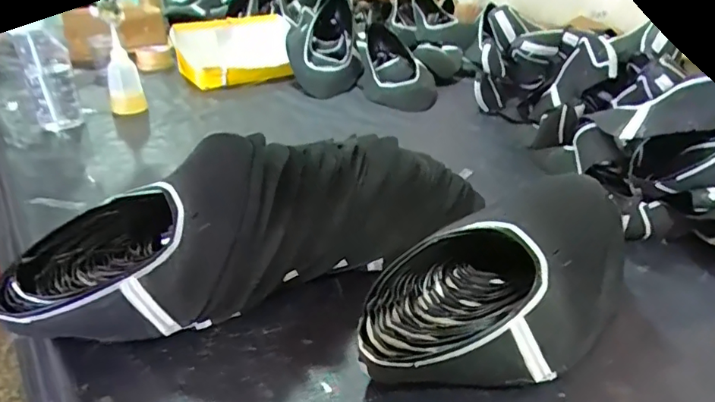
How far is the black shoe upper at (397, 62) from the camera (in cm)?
114.1
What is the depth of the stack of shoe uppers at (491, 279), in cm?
44.4
